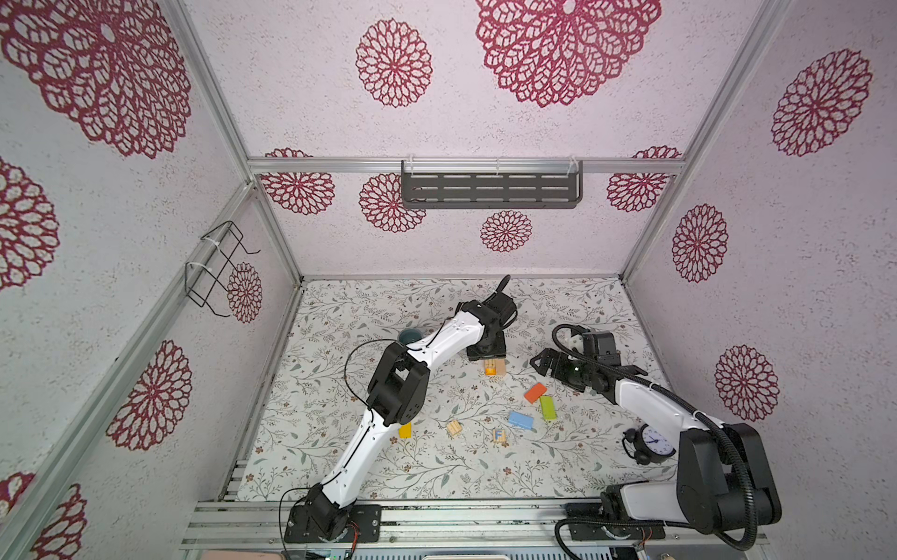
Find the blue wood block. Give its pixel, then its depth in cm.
(516, 418), 90.2 cm
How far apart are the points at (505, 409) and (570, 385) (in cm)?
19.4
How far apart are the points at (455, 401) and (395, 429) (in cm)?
33.2
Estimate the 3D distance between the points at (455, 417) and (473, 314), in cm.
33.0
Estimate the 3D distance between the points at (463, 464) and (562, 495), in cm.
23.6
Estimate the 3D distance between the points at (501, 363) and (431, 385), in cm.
20.8
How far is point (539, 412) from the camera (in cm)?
92.2
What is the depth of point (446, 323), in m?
0.704
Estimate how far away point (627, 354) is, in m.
1.038
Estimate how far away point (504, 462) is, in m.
0.844
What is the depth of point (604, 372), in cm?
66.9
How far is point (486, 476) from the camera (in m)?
0.822
